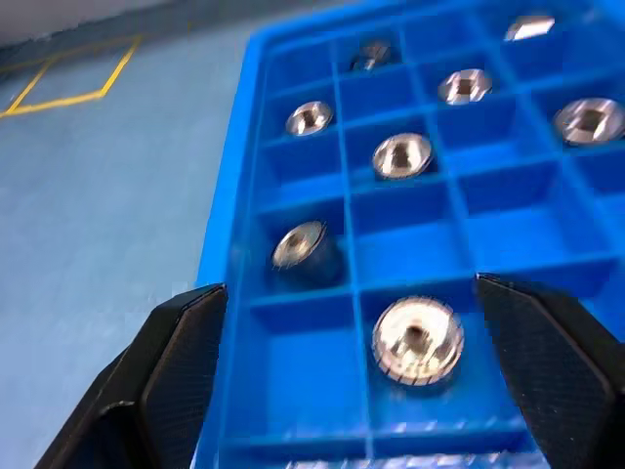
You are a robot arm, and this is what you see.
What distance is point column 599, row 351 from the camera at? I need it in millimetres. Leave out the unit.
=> 65
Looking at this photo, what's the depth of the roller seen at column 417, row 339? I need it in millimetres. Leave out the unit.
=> 158
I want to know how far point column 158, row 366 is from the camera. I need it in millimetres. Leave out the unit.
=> 66
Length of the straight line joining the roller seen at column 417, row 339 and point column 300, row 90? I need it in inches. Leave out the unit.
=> 6.7
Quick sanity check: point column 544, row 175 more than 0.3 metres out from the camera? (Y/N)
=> N
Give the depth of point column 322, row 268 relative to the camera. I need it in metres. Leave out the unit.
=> 0.187
